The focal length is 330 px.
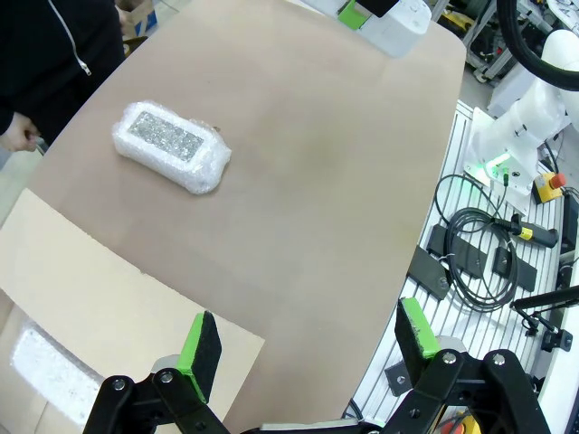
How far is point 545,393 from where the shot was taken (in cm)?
50.5

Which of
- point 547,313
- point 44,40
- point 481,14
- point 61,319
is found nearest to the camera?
point 61,319

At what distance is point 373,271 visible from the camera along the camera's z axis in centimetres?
45.5

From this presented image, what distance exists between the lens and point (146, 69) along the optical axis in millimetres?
504

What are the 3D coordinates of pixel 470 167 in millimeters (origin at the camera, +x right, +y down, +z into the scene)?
(446, -128, 714)

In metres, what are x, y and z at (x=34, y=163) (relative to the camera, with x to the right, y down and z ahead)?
(-1.232, -0.274, 1.226)

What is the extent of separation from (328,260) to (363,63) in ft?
1.286

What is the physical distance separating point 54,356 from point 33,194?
0.654ft

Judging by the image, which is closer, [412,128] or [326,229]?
[326,229]

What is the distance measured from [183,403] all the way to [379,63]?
655 mm

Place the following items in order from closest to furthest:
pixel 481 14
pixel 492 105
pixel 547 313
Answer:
1. pixel 547 313
2. pixel 481 14
3. pixel 492 105

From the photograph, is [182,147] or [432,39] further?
[432,39]

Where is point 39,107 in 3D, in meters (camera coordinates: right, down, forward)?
(-0.510, -0.230, 0.499)

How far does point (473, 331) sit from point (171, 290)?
0.618m

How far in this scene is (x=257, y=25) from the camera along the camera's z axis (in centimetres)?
57.1

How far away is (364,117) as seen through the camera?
535mm

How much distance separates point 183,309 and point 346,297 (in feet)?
0.753

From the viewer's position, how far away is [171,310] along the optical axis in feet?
0.985

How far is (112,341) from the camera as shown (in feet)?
0.919

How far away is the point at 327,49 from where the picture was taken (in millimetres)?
575

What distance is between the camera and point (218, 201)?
0.452 metres

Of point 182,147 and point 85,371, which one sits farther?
point 182,147

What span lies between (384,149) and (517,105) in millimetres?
388
